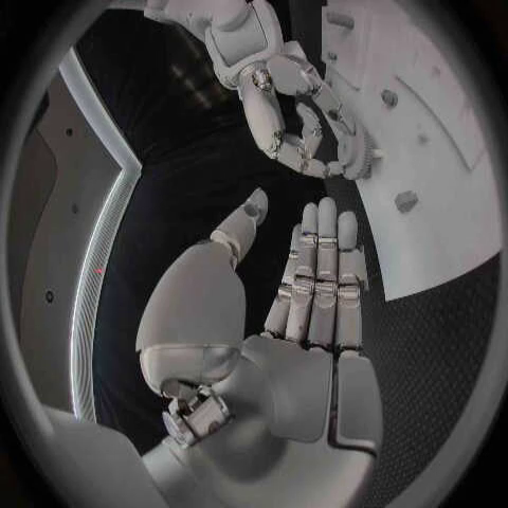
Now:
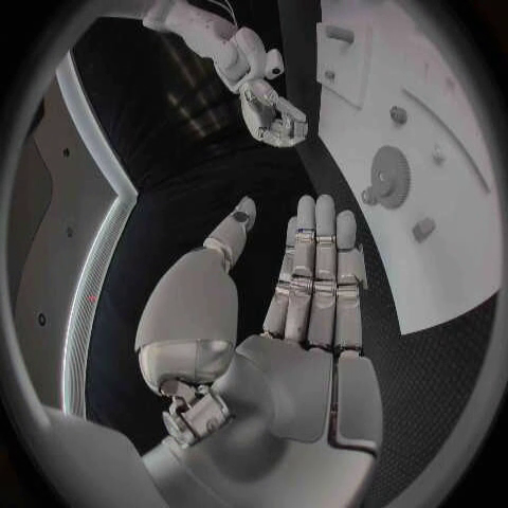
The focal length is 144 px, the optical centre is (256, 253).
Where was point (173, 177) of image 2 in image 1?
[177, 149]
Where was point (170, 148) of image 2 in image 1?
[175, 120]
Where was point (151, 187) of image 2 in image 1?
[156, 159]
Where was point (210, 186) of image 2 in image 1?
[214, 158]
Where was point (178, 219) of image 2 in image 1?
[183, 190]
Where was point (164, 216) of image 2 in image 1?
[169, 187]
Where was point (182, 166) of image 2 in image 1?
[187, 138]
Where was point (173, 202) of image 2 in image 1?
[177, 174]
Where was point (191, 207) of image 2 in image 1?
[195, 178]
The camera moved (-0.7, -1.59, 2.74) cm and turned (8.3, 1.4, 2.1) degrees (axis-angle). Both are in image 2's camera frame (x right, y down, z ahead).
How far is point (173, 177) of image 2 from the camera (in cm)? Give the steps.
Match in image 1: (177, 149)
Lens distortion: too large to triangulate
Depth ≈ 129.9 cm
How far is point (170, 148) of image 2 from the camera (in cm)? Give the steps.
Match in image 1: (175, 120)
Lens distortion: too large to triangulate
Depth ≈ 109.5 cm
